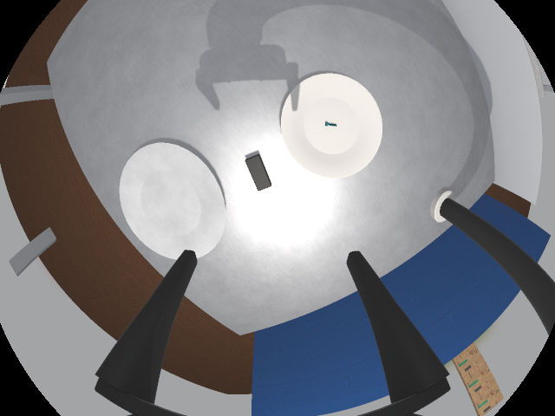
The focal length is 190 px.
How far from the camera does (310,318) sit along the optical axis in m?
0.565

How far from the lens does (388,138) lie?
0.977ft

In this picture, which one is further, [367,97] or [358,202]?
[358,202]

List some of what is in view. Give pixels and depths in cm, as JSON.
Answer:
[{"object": "plate", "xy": [331, 141], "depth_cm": 29.8}, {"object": "block", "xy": [258, 172], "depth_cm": 30.3}]

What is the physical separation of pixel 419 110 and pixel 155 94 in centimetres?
51.9

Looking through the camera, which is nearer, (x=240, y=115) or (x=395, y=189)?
(x=240, y=115)

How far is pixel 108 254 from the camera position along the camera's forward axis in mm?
1157

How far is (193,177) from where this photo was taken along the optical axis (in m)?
0.309

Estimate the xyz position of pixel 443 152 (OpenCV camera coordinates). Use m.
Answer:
(0.394, -0.133, 0.305)

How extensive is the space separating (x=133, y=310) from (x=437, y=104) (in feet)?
9.112

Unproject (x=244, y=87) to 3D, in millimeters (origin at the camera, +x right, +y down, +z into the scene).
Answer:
(-55, -199, 259)

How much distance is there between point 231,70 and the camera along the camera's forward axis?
0.806ft

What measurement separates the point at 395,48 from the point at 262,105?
30.3 cm

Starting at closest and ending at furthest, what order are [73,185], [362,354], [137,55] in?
[137,55] → [362,354] → [73,185]

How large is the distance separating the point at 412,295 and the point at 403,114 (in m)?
0.487

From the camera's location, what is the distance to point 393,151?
308 mm

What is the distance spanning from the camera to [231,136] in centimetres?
29.3

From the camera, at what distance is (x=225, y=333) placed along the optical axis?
5.170 feet
